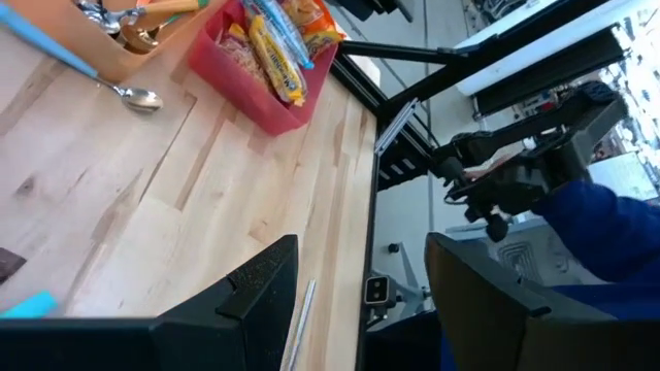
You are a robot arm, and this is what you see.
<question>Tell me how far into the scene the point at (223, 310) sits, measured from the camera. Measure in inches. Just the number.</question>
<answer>2.4</answer>
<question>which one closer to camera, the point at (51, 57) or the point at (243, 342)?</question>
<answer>point at (243, 342)</answer>
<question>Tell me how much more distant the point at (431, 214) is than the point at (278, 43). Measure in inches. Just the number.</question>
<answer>89.0</answer>
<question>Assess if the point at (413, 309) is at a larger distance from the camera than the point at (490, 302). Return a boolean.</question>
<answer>True</answer>
